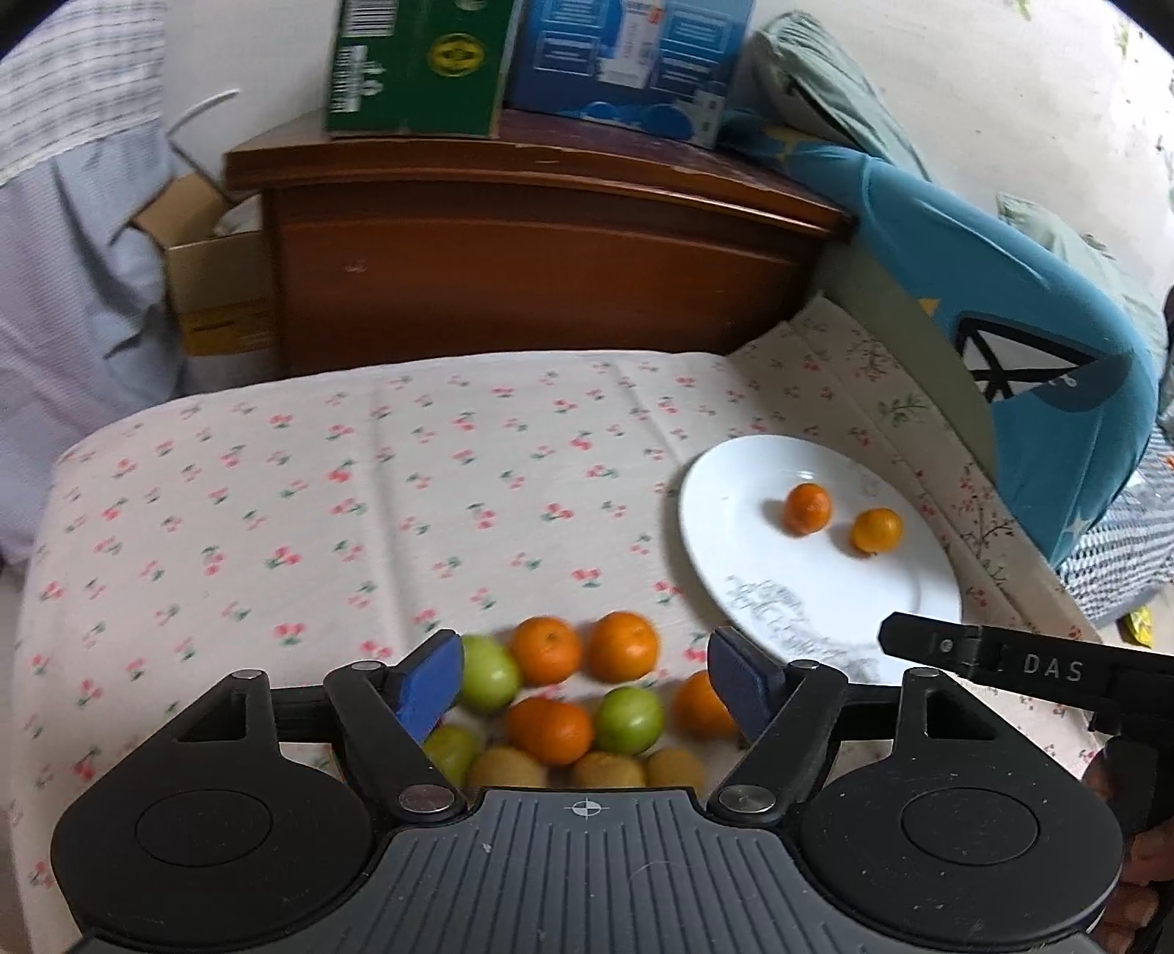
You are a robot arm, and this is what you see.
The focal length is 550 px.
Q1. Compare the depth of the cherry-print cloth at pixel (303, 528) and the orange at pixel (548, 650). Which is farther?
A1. The cherry-print cloth.

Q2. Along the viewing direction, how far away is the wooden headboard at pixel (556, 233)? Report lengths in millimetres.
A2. Approximately 363 millimetres.

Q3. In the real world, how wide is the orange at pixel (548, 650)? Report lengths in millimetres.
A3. Approximately 28 millimetres.

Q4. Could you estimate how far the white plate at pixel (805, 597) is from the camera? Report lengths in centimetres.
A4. Approximately 29.6 centimetres.

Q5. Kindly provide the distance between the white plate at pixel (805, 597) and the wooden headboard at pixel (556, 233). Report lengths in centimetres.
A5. Approximately 29.9 centimetres.

